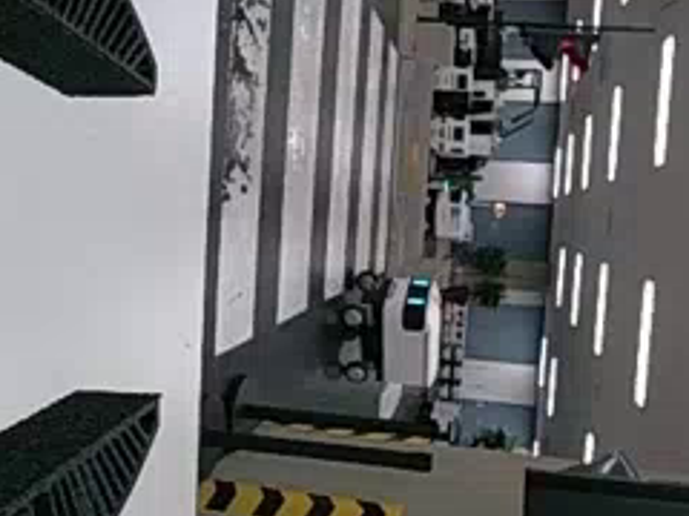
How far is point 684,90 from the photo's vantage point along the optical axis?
534.4 cm

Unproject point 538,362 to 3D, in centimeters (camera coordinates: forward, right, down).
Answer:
(1103.5, 348.7, 187.8)

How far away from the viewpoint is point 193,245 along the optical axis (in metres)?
0.62

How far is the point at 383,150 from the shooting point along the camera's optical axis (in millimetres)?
5924

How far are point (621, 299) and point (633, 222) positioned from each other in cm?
94.6

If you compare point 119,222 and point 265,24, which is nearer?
point 119,222

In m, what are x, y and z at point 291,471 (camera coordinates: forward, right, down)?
(2.559, -0.209, 0.864)

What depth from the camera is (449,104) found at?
904.7cm

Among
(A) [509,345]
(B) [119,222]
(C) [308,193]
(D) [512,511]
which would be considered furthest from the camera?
(A) [509,345]

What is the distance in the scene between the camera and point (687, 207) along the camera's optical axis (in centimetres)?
507.2

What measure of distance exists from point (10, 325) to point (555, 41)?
6.56m

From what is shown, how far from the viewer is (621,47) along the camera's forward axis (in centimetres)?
801.0

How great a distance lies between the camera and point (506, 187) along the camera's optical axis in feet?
35.46

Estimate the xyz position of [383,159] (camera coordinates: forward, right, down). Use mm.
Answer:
(5961, 382, -954)

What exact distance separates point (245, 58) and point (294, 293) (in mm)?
1401

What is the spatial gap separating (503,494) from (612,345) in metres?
5.69

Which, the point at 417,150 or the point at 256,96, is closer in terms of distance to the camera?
the point at 256,96

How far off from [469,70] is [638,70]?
251.4cm

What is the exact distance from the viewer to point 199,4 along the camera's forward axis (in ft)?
1.93

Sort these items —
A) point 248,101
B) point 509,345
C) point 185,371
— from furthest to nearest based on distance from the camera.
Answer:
1. point 509,345
2. point 248,101
3. point 185,371

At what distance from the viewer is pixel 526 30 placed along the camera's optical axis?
6163mm

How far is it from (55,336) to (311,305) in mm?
3431

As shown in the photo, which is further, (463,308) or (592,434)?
(463,308)
